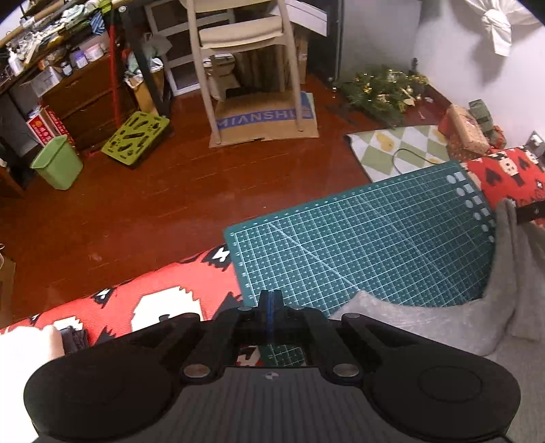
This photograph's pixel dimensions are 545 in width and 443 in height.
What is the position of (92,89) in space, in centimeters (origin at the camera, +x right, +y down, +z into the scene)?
(-93.6, -77.3, 89.8)

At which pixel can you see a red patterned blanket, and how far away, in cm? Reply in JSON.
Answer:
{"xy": [153, 306], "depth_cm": 20.2}

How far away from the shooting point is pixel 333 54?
1045mm

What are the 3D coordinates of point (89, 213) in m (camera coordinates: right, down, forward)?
(-0.849, -0.118, 0.957)

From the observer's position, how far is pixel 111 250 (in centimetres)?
86.1

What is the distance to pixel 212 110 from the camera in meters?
0.897

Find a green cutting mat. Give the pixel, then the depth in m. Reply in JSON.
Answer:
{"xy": [358, 238], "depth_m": 0.219}

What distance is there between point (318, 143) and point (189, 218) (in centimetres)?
60.2

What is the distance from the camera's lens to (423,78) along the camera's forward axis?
108.2 centimetres

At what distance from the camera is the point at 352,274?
0.668ft

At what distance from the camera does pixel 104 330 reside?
0.192m

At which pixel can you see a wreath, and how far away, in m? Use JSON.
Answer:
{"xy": [385, 89], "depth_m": 1.013}

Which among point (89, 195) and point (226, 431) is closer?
point (226, 431)

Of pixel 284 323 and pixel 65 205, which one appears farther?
pixel 65 205

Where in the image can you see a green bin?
[57, 163]

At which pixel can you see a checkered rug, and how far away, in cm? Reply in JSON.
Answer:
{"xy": [402, 150], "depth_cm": 93.7}

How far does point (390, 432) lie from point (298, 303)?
0.159 m

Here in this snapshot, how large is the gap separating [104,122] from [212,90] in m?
0.651

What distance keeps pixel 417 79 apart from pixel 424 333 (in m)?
1.526

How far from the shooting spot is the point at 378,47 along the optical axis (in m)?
0.992

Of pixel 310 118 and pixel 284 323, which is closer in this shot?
pixel 284 323

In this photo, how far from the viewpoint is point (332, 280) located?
0.202 meters

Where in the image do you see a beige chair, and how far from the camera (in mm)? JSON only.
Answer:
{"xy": [238, 47], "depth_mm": 695}
